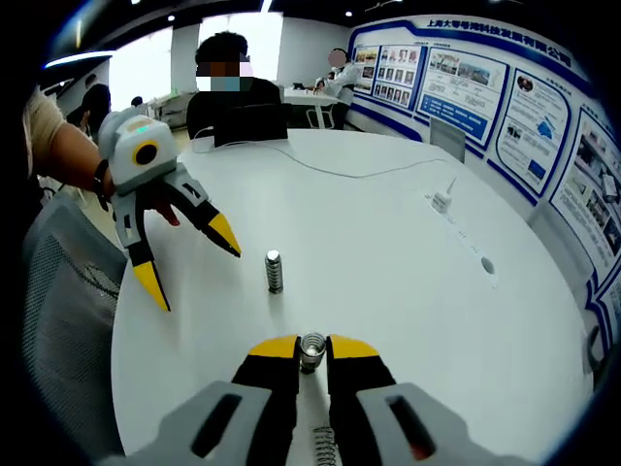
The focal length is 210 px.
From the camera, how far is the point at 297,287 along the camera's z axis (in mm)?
226

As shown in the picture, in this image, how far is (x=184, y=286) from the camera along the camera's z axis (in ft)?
0.666

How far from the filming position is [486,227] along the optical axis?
0.382 metres

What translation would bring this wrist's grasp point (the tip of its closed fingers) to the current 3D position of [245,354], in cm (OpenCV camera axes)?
(-6.8, 4.6, 3.8)

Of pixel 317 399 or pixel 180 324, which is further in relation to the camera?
pixel 180 324

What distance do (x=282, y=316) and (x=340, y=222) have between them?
172 millimetres

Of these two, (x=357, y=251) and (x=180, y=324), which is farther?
(x=357, y=251)

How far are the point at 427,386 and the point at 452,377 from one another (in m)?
0.039

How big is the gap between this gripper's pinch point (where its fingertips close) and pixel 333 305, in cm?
9.1

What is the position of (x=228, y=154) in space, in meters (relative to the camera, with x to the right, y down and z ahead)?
(-0.224, -0.223, 0.468)

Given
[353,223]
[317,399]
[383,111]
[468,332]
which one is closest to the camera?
[317,399]

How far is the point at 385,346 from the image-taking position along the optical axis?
184 mm

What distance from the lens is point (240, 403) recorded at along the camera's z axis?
0.045m

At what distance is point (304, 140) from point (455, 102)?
2.182m

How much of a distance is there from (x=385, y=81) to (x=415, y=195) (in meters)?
3.232

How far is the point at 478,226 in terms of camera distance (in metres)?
0.376

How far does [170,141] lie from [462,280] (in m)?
0.417

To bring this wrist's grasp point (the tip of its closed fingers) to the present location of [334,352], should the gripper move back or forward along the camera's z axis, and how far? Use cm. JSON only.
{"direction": "back", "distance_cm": 4.0}

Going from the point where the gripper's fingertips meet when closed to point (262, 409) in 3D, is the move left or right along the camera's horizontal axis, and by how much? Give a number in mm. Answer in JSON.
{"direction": "left", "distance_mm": 19}

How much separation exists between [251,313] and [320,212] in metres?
0.194

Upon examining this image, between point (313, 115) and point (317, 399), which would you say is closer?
point (317, 399)

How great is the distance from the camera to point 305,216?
0.316 meters

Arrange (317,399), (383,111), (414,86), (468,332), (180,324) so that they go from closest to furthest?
(317,399) < (180,324) < (468,332) < (414,86) < (383,111)

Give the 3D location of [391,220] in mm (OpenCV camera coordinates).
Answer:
(133, -33, 335)

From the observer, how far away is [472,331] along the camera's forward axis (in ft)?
0.635

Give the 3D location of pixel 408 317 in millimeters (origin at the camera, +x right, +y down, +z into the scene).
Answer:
(110, 91, 208)

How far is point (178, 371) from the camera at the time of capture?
0.440 ft
